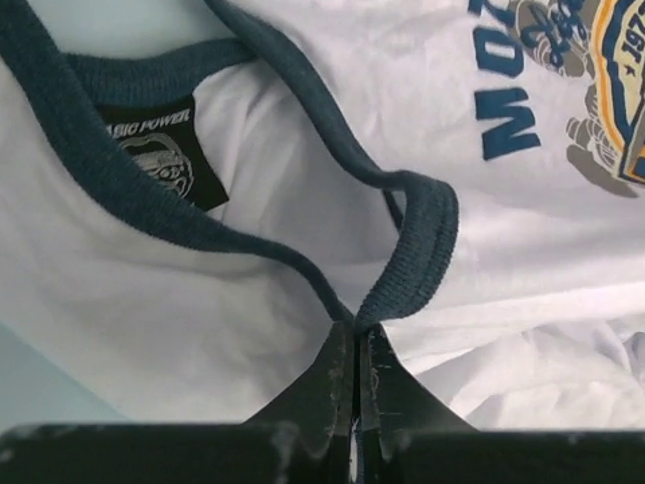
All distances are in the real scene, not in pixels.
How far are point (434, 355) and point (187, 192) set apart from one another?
11.1 centimetres

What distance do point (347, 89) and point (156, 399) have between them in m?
0.131

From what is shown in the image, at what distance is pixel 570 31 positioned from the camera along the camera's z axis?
0.860 feet

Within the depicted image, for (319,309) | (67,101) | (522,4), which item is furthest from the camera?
(522,4)

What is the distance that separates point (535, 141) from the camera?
0.248 meters

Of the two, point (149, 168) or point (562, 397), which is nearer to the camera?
point (149, 168)

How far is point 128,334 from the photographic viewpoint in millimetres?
159

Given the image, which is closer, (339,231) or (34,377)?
(34,377)

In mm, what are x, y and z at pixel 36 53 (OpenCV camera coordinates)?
(-74, -49, 144)

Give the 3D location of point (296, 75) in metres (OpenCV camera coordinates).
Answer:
(-0.009, -0.058, 0.189)

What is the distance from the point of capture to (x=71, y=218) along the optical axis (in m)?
0.150

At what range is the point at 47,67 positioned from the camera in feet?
0.474

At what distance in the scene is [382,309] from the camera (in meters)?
0.133

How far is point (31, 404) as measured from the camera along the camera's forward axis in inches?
5.80

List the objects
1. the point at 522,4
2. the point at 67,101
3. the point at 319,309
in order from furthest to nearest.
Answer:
the point at 522,4, the point at 319,309, the point at 67,101

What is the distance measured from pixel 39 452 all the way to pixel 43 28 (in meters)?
0.140

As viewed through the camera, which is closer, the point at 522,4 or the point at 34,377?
the point at 34,377

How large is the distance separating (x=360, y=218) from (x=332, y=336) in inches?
3.10

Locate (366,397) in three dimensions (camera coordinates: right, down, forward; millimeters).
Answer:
(8, 27, 91)

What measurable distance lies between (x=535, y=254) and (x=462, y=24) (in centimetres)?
10.7

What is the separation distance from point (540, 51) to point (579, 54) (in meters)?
0.028

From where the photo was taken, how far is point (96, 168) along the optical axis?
0.488 ft

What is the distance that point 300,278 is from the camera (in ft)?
0.594
